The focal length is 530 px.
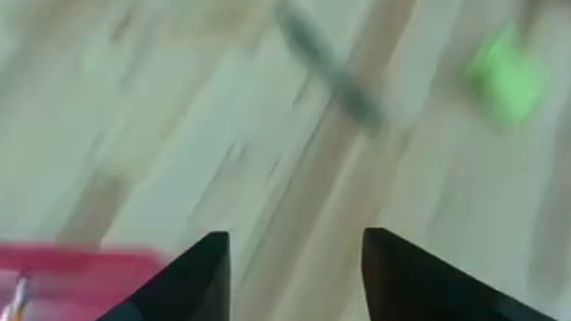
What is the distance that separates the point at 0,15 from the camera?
1.287ft

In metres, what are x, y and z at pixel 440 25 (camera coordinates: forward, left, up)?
(0.551, -0.155, 0.137)

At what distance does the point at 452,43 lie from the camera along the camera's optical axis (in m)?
0.546

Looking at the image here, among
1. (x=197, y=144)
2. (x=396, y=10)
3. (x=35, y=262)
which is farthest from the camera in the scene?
(x=396, y=10)

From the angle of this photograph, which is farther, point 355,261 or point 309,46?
point 309,46

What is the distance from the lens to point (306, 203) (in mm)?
419

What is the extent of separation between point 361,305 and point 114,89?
0.819ft

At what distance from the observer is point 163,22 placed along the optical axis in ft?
1.447

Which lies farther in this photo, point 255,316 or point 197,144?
point 197,144

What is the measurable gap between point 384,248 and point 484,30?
53.2 centimetres

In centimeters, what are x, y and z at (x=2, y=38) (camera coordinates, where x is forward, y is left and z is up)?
(38.6, 21.5, 9.3)

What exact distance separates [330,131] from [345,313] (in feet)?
0.489

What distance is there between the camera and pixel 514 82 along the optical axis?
533 millimetres

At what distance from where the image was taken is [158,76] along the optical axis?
16.49 inches

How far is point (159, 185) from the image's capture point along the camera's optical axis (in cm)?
38.4

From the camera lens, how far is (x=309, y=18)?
49.5 centimetres

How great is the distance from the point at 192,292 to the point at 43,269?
0.295 m

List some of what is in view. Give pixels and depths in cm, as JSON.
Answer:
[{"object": "orange pencil", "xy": [10, 320], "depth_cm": 31.3}]
